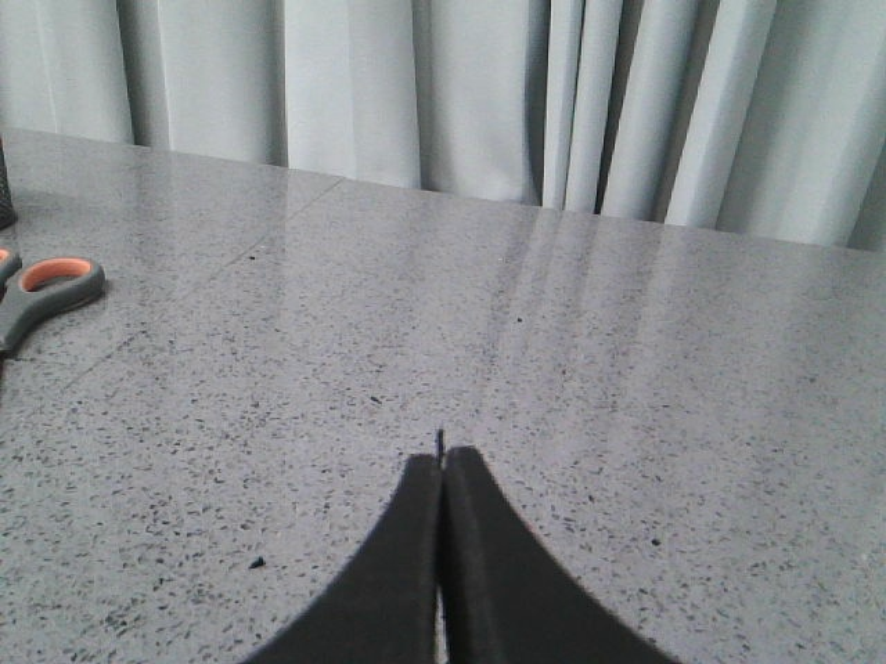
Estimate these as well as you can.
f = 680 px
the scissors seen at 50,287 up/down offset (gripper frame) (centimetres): down 4.0
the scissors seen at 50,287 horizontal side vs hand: left
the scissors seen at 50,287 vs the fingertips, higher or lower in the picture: higher
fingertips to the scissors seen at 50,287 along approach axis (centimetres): 24.5
